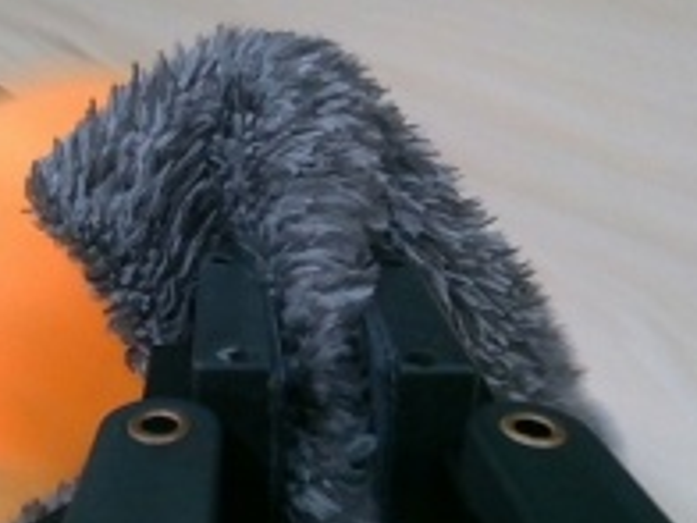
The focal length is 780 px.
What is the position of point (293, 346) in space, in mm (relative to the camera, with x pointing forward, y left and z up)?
(87, 7, -10)

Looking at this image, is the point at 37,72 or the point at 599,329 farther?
the point at 37,72

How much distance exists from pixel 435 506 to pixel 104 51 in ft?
1.172

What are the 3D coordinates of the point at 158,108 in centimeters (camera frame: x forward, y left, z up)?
(12.0, 3.0, 2.4)

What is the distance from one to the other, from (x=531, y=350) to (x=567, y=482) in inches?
2.06

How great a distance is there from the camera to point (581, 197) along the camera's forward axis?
0.859 feet

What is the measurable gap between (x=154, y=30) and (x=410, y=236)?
32.1 centimetres

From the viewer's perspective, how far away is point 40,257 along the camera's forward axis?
0.111 metres

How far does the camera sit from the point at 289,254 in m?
0.095

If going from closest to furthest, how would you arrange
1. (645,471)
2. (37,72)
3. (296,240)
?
(296,240) → (645,471) → (37,72)

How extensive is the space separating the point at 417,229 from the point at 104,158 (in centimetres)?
4.8

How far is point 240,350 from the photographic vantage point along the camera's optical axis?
76 mm

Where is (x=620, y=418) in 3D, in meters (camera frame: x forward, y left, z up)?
(0.203, -0.065, -0.038)

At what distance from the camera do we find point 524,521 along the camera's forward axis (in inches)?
2.38

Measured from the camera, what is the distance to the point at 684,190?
0.259 m

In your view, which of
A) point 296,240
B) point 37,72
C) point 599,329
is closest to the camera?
point 296,240

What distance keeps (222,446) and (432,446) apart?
0.85 inches

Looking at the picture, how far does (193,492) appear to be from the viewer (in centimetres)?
6.0

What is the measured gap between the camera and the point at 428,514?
0.080 m

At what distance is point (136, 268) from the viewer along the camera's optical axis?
0.341 ft

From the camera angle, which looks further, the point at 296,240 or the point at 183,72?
the point at 183,72

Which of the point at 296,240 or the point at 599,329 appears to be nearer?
the point at 296,240

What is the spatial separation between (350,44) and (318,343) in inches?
11.32
